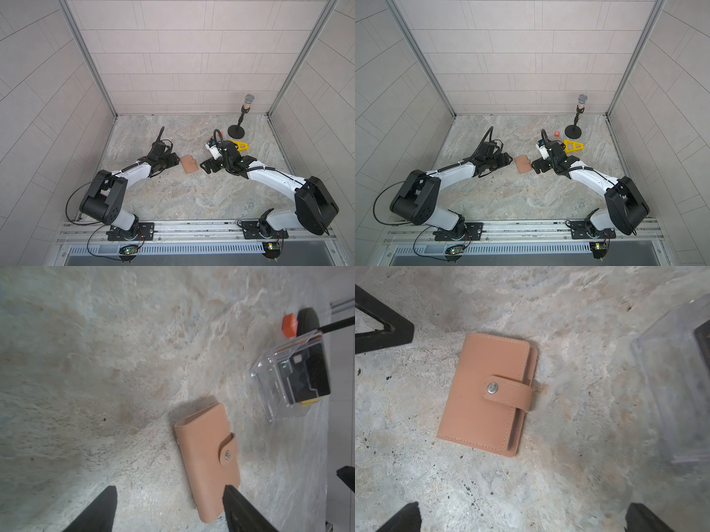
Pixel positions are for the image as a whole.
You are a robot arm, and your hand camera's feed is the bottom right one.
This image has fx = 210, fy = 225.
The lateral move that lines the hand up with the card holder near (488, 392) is 1.2 inches to the left.
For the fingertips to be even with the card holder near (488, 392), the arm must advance 4.7 inches.
